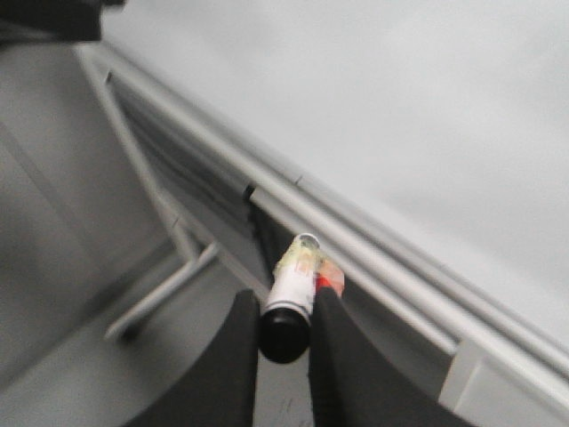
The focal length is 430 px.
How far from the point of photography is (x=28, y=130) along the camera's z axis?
0.875 meters

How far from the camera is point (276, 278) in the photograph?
135 mm

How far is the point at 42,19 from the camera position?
0.666ft

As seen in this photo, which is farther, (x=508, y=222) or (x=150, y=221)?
(x=150, y=221)

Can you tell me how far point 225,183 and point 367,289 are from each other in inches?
9.57

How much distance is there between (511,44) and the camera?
0.631 ft

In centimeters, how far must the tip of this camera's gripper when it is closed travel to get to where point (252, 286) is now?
73.2

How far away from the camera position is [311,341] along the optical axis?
0.335ft

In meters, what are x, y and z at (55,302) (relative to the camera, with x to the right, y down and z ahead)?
(-0.637, 0.270, 1.204)

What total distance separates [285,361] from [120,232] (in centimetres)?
120.1

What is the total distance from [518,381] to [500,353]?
2.8 centimetres

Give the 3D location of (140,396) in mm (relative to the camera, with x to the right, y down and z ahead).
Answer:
(-393, 512, 1171)

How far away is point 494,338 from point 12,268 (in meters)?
1.086

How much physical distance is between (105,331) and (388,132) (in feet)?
4.168

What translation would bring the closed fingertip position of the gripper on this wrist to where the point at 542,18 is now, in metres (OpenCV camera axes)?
(0.103, -0.107, 0.061)

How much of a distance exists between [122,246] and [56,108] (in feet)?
1.572

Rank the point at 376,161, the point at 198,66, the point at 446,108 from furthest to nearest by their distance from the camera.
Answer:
the point at 198,66, the point at 376,161, the point at 446,108

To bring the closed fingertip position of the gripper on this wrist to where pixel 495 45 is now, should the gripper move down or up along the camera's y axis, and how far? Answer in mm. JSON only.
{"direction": "up", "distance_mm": 103}

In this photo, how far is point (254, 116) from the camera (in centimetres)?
40.5

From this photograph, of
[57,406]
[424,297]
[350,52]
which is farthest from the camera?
[57,406]

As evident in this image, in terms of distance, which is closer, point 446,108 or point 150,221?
point 446,108

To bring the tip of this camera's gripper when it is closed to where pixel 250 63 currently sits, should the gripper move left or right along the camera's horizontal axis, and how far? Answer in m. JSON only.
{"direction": "left", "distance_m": 0.032}

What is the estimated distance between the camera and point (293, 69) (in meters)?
0.316

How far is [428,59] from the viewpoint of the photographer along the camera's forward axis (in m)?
0.226

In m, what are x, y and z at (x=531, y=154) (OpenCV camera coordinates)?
(0.119, -0.024, 0.216)

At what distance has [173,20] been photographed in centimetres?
43.2

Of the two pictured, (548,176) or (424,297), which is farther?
(424,297)
